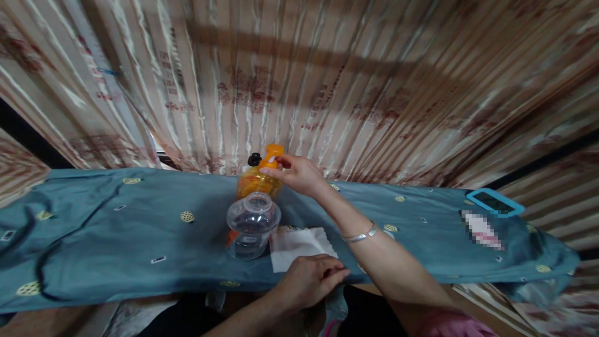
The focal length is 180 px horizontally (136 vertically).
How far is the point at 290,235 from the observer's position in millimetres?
436

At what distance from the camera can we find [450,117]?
103.1 centimetres

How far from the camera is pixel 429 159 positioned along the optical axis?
1.20m

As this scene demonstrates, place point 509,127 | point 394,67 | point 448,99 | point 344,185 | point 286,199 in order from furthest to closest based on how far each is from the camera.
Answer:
point 509,127
point 448,99
point 394,67
point 344,185
point 286,199

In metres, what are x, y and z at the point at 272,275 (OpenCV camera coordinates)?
(-0.055, 0.288, 0.359)

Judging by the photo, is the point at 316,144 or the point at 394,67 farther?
the point at 316,144

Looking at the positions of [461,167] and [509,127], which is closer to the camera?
[509,127]

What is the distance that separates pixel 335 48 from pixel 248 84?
344 mm

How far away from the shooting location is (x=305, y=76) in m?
0.71

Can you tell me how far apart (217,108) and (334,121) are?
1.777ft

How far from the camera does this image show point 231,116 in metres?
0.78

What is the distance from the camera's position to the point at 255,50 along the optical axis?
60.6cm

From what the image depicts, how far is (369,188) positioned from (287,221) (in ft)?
1.17

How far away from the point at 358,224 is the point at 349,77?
75.5cm

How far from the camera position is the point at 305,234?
447 mm

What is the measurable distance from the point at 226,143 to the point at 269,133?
0.24 m

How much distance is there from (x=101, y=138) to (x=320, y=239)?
116.5cm

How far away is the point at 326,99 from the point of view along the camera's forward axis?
30.63 inches

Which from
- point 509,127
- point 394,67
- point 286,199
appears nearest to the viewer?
point 286,199

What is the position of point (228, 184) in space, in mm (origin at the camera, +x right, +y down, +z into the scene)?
(-220, 66, 536)

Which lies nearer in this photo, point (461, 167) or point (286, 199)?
point (286, 199)

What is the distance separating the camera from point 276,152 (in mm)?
284

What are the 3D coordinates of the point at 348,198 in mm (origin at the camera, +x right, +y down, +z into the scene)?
(159, 132, 605)
